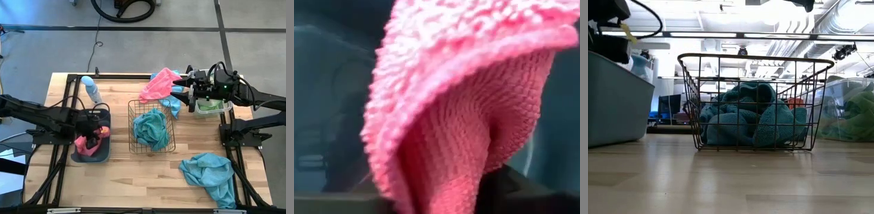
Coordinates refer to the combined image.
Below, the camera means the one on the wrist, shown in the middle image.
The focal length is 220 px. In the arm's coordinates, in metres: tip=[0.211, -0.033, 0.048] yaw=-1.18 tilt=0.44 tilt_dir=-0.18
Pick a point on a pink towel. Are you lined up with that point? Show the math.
Pink towel: at (474, 103)
Where the gripper would land: (413, 138)
Offset right in the image ≈ -0.007 m (as if seen from straight overhead; perspective puts the point's pixel right of the landing spot)
Offset up in the image ≈ 0.020 m
Image right, in the arm's axes = (cos(yaw), sin(yaw)) = (cos(-1.18), sin(-1.18)) = (0.381, -0.925)
Image up, in the arm's axes = (-sin(yaw), cos(yaw)) = (0.925, 0.381)
Move = offset right × image right + offset up × image up = -0.007 × (0.381, -0.925) + 0.020 × (0.925, 0.381) = (0.016, 0.014) m
Target = tip + move = (0.211, -0.033) + (0.016, 0.014) = (0.227, -0.019) m
Distance to move = √(0.016² + 0.014²) = 0.021 m
Lined up (within 0.02 m)? 0.021 ≥ 0.02, so no
